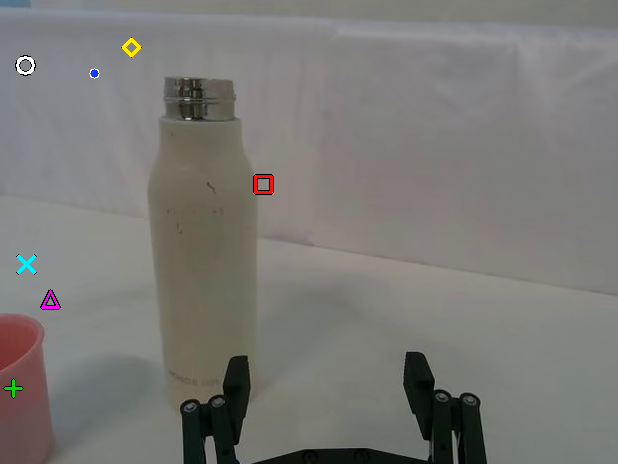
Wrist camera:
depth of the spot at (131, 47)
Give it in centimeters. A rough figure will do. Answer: 53 cm
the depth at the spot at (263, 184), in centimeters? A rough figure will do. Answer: 56 cm
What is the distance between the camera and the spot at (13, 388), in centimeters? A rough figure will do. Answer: 20 cm
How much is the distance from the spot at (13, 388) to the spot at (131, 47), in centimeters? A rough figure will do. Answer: 48 cm
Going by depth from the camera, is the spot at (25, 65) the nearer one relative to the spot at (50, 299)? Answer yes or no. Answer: no
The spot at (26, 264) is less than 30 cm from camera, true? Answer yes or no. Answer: no
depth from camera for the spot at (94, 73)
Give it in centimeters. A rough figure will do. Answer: 57 cm
